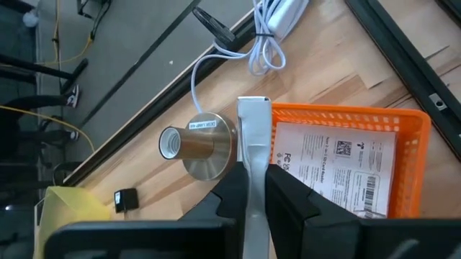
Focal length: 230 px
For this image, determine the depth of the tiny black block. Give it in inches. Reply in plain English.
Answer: About 17 in.
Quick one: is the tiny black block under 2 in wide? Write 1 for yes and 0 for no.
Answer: 1
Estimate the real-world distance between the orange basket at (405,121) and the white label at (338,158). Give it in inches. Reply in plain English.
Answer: About 3 in.
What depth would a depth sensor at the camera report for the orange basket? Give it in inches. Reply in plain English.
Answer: Close to 7 in.
